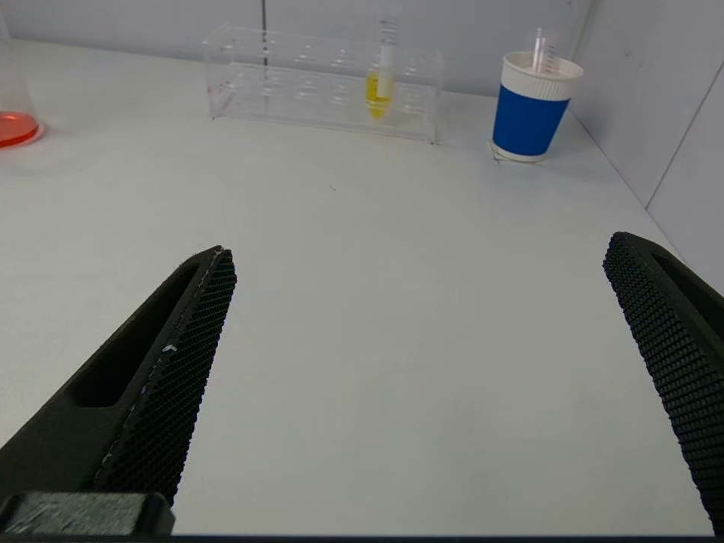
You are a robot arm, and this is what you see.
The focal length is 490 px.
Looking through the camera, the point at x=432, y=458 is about 23.3cm away.
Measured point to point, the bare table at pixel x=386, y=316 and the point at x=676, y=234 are 27.4cm apart.
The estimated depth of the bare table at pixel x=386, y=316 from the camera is 30.7cm.
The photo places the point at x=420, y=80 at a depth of 65.4cm.
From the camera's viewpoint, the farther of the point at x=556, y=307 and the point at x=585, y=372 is the point at x=556, y=307.
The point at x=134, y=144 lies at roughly 45.3cm from the camera.
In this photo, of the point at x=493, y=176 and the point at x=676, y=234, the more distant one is the point at x=493, y=176.
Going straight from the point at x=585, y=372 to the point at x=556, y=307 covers 5.7cm.
